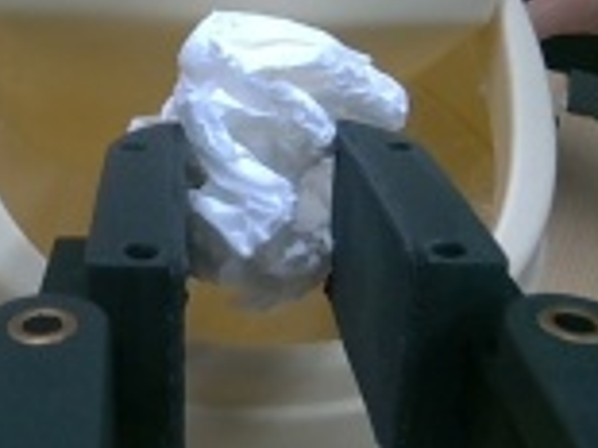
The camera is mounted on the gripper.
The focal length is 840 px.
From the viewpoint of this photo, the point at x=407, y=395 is 83 mm away.
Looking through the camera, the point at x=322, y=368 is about 113 mm away.
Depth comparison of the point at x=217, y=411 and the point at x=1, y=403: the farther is the point at x=217, y=411.
